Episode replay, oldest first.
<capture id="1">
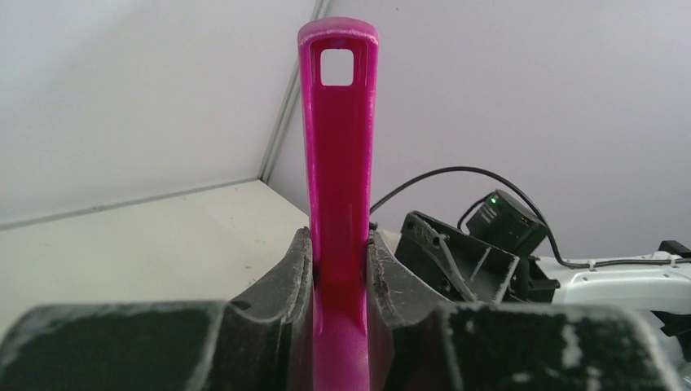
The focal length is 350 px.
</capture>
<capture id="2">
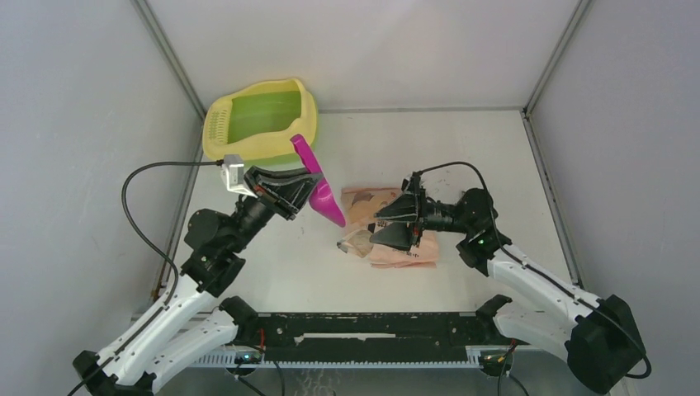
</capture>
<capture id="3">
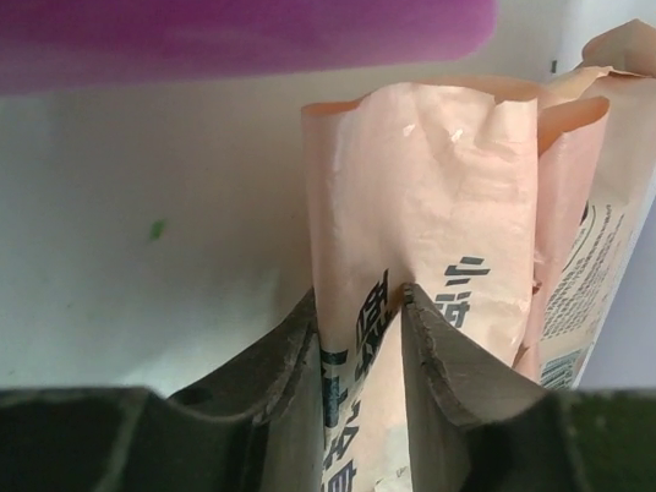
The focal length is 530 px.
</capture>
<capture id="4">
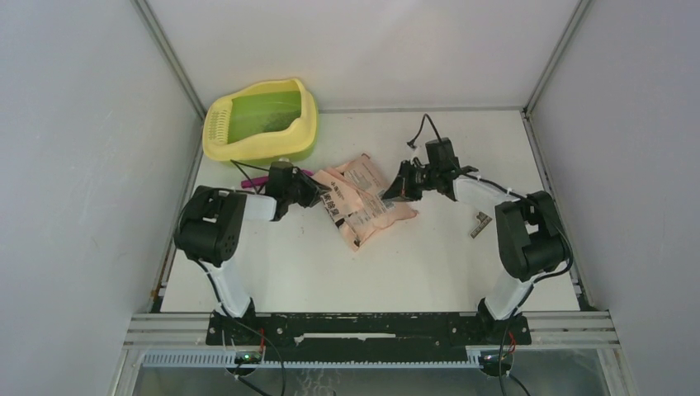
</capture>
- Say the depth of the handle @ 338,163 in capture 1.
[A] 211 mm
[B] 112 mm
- [B]
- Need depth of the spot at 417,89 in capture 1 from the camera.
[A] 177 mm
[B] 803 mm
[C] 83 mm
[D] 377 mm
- [B]
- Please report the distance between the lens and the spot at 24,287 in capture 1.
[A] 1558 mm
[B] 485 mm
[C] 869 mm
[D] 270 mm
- [B]
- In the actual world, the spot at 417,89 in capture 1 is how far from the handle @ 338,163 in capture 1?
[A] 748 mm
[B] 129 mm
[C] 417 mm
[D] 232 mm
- [A]
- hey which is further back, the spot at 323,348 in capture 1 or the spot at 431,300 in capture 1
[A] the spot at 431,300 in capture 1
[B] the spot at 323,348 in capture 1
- [B]
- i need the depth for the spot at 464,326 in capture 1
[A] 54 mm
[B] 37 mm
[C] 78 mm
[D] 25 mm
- [B]
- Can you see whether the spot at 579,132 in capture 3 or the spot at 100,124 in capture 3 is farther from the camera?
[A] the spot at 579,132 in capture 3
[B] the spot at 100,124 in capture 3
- [A]
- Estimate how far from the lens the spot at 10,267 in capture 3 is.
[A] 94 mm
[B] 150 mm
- [A]
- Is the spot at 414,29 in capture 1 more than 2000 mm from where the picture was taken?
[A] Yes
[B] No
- [B]
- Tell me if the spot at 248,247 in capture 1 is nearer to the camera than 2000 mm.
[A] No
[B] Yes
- [B]
